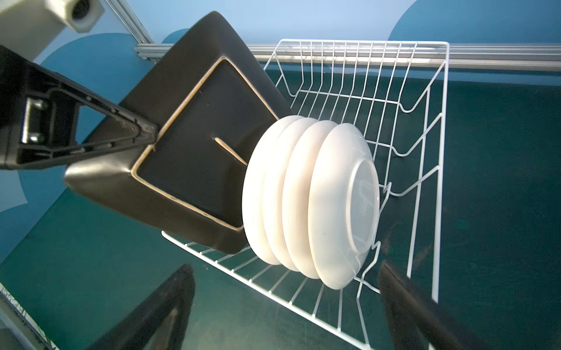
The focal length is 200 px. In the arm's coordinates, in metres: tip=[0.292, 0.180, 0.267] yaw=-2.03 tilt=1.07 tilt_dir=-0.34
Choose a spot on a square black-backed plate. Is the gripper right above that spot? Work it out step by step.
Square black-backed plate: at (195, 158)
Where the gripper would land: (314, 289)
Gap right in the image ≈ -0.094 m
Gap up in the image ≈ 0.098 m
Image right, in the arm's axes = (cos(yaw), sin(yaw)) = (cos(-2.03), sin(-2.03)) = (-0.443, -0.896)
Image up, in the arm's axes = (-sin(yaw), cos(yaw)) = (0.896, -0.443)
Move = gap right × image right + gap up × image up = -0.094 × (-0.443, -0.896) + 0.098 × (0.896, -0.443) = (0.129, 0.041) m
New position = tip + move = (0.292, 0.180) + (0.129, 0.041) = (0.421, 0.221) m
Distance to move = √(0.129² + 0.041²) = 0.135 m
Lined up (within 0.02 m)? 0.135 ≥ 0.02, so no
